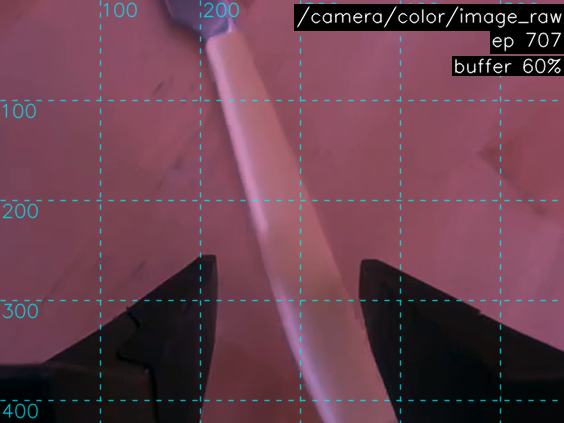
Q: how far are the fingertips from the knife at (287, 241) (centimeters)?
1.1cm
